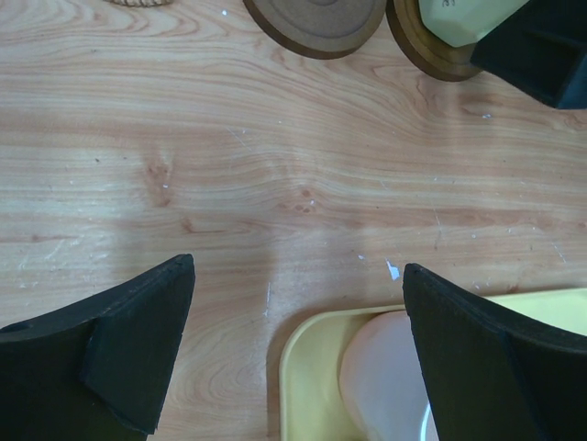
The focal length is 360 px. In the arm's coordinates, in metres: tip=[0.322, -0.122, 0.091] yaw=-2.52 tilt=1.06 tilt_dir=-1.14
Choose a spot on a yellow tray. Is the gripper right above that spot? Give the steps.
Yellow tray: at (315, 415)
Where the gripper would land: (256, 271)
Gap right in the picture ≈ 0.042 m
Gap up in the picture ≈ -0.089 m
Picture right, in the arm's axes = (cos(yaw), sin(yaw)) = (cos(-2.52), sin(-2.52)) = (-0.813, -0.582)
Picture up, in the arm's axes = (-sin(yaw), cos(yaw)) = (0.582, -0.813)
Move = gap right · picture right + gap up · picture up = 0.042 · (-0.813, -0.582) + (-0.089) · (0.582, -0.813) = (-0.086, 0.048) m
Target = tip + move = (0.322, -0.122) + (-0.086, 0.048) = (0.236, -0.074) m
Distance to move = √((-0.086)² + 0.048²) = 0.098 m
Lined up (within 0.02 m)? 0.098 ≥ 0.02, so no
